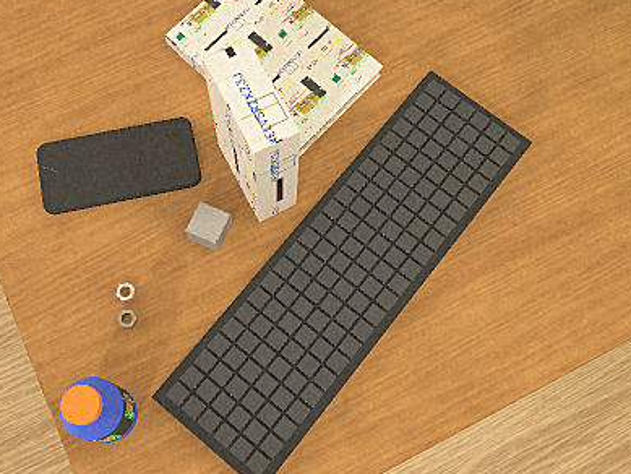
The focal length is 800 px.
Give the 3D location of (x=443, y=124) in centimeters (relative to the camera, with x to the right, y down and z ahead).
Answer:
(13.2, -11.6, 82.2)

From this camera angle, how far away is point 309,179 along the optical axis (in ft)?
2.684

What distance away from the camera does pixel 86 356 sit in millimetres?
761

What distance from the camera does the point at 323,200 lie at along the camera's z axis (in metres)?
0.798

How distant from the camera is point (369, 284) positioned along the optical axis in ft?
2.537

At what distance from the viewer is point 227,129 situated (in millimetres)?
699

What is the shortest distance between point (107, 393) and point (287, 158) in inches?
9.56

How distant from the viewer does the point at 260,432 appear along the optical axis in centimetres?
73.2

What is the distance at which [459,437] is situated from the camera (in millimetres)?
1511

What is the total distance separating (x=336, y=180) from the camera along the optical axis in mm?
805

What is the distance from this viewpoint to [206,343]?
0.755m

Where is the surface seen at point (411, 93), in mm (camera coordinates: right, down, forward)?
(100, -150, 836)

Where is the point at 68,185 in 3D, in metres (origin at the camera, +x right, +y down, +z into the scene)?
(-0.246, -0.051, 0.797)

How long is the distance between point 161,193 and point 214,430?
0.239 metres
